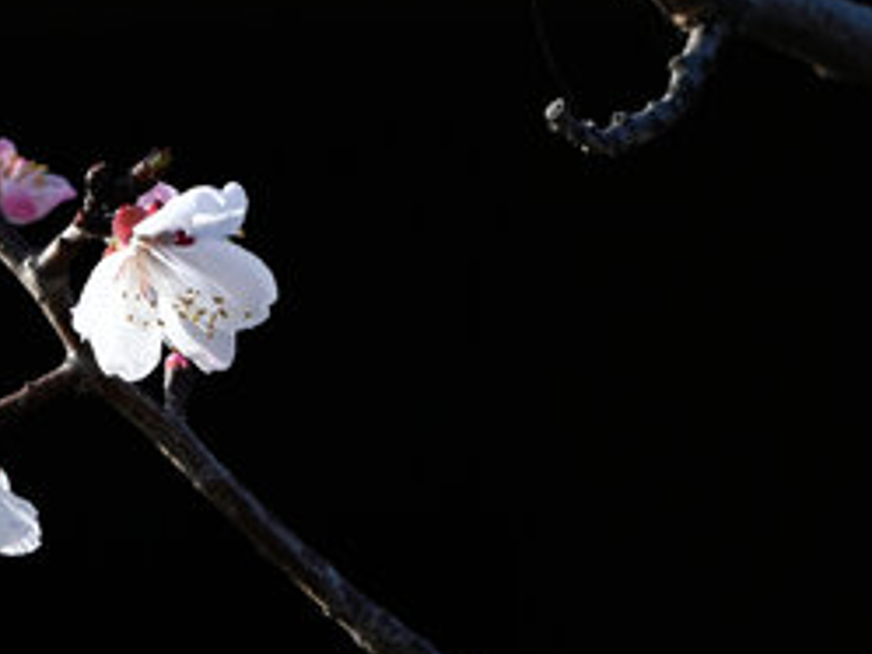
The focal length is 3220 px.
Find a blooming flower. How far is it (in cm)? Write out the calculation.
Location: (173, 285)
Endpoints: (99, 365), (246, 197)
Apparent size = √((246 − 99)² + (365 − 197)²) = 223 px
True size ≈ 2.5 cm
Distance from the camera = focal length × true size / apparent size = 3220 × 2.5 / 223 = 36.1 cm
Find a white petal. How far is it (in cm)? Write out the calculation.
Location: (208, 299)
Endpoints: (197, 243), (225, 368)
Apparent size = √((225 − 197)² + (368 − 243)²) = 128 px
True size ≈ 1.4 cm
Distance from the camera = focal length × true size / apparent size = 3220 × 1.4 / 128 = 35.2 cm
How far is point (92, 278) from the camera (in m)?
0.340
